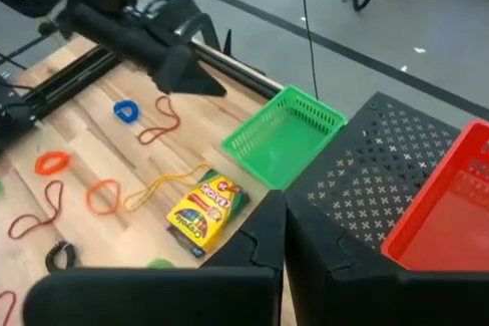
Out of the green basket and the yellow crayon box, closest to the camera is the yellow crayon box.
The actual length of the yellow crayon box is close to 10.9 cm.
